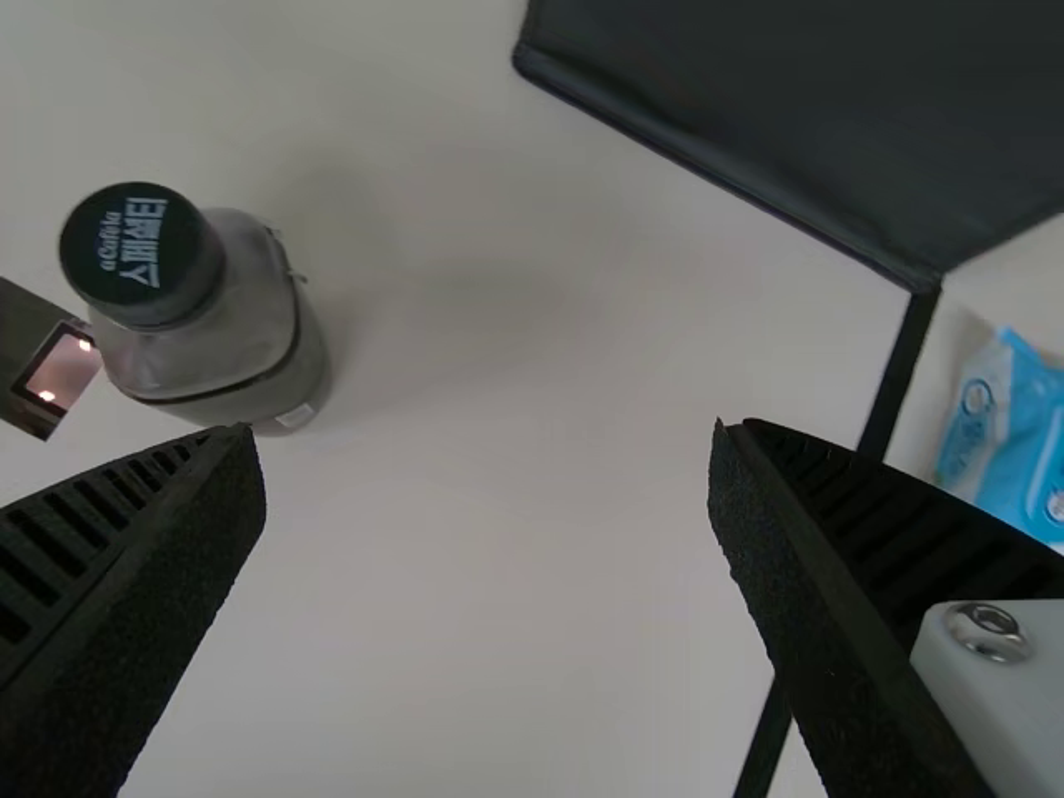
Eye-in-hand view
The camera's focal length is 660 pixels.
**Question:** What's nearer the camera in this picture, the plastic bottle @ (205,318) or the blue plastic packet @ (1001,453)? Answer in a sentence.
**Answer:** The plastic bottle is nearer.

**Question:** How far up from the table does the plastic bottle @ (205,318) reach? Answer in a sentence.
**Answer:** I'd say 0.164 meters.

